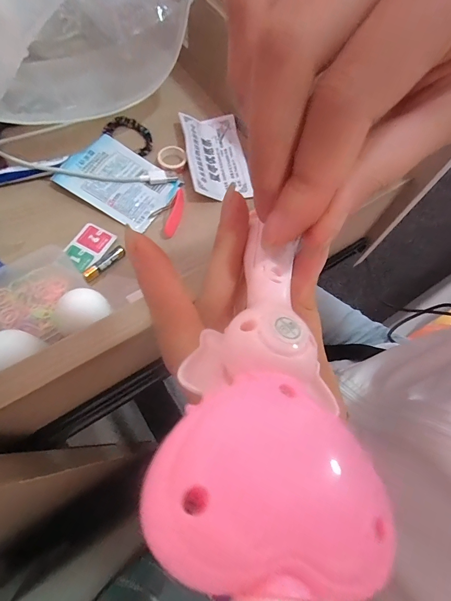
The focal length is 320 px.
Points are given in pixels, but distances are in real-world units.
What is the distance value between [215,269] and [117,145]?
0.29 meters

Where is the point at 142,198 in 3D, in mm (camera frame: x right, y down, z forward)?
(-83, -103, 324)

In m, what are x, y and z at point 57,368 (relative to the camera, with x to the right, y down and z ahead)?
(-0.090, 0.036, 0.172)

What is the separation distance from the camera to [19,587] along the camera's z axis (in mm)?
490

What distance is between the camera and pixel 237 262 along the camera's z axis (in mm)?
120

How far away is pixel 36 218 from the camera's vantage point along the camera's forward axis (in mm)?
312

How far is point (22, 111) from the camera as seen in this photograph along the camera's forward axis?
0.917 ft

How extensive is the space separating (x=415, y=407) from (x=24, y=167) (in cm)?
38.8

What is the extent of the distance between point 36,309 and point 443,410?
296mm

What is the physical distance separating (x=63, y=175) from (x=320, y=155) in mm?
307

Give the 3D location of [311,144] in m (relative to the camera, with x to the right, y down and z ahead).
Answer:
(0.022, -0.041, 0.083)

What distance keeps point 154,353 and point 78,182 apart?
0.19 metres

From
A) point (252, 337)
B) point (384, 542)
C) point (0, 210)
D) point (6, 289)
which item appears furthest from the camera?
point (0, 210)

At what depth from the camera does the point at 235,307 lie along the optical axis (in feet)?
0.39

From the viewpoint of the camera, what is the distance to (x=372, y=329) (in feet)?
1.57

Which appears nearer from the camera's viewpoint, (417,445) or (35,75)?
(417,445)

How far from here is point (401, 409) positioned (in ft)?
0.71

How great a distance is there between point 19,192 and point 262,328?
1.110 feet

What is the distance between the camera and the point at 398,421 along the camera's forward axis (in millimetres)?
205

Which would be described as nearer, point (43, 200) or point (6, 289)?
point (6, 289)

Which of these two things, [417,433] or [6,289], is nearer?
[417,433]

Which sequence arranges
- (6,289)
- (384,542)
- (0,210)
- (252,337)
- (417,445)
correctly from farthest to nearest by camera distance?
(0,210), (6,289), (417,445), (252,337), (384,542)

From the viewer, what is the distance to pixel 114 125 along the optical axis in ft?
1.17
